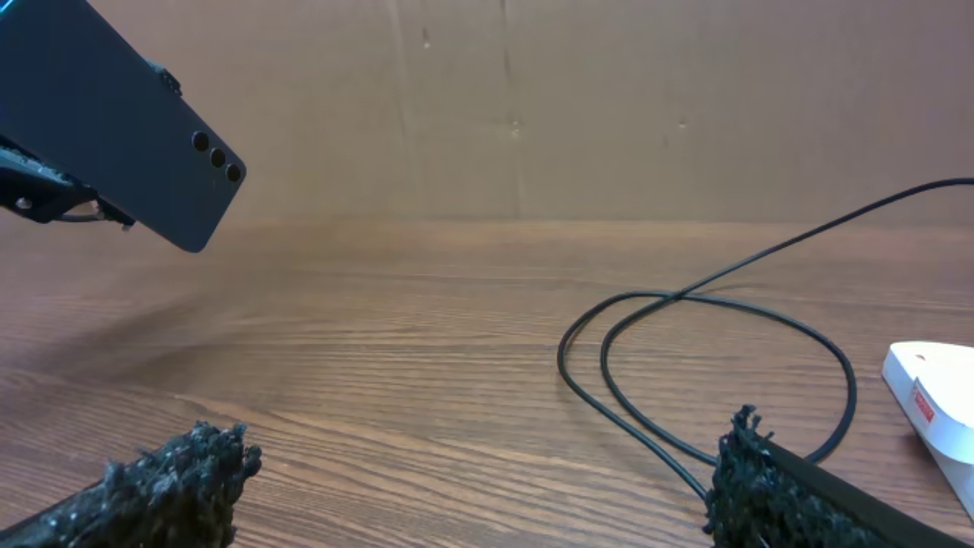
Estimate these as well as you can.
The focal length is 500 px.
right of the claw: the phone?
1) No
2) Yes

1) No

How far ahead, along the approach direction, is the phone from the gripper fingers?
1) 300 millimetres
2) 201 millimetres

2) 201 millimetres

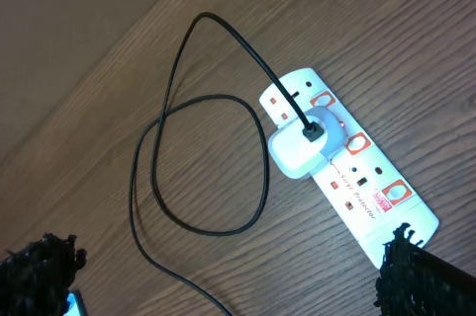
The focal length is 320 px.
right of the claw: the small white plug block at (x=293, y=153)?
1) Yes
2) No

1) Yes

How far ahead, along the approach direction, is the long white power strip at (x=382, y=193) from the gripper fingers?
1) 309 millimetres
2) 163 millimetres

2) 163 millimetres

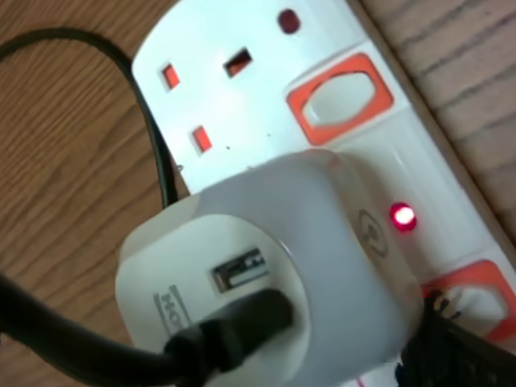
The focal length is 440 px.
right of the claw: the adapter at (x=310, y=241)?
1) Yes
2) No

1) Yes

How far ahead, along the approach direction, is the socket at (x=310, y=11) from the gripper fingers?
1) 88 millimetres
2) 44 millimetres
3) 175 millimetres

2) 44 millimetres

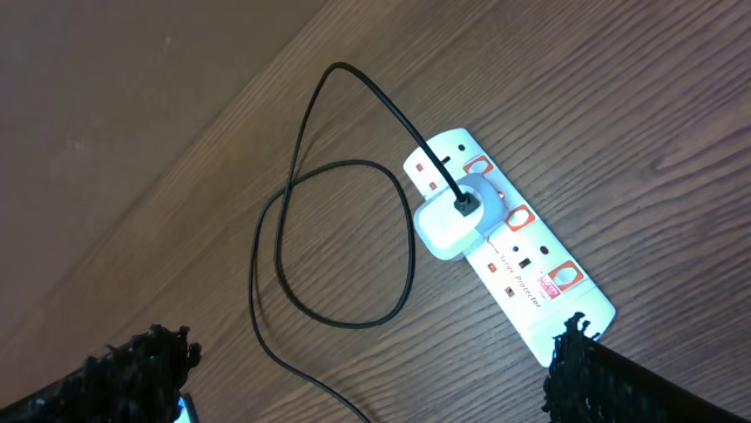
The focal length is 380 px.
right of the claw: the socket at (x=514, y=244)?
1) No
2) Yes

2) Yes

How far ahead, along the approach direction, is the adapter at (x=452, y=226) from the gripper fingers?
1) 296 millimetres
2) 187 millimetres

2) 187 millimetres

